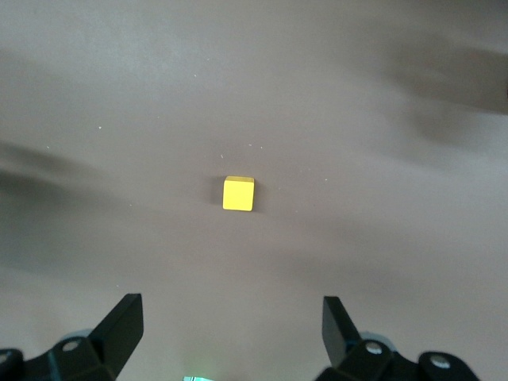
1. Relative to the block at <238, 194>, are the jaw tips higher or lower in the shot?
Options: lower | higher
lower
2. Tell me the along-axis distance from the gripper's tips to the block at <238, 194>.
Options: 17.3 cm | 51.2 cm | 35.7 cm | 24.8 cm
35.7 cm
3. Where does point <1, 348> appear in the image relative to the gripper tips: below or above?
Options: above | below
below
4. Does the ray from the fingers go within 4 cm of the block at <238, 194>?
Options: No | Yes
Yes
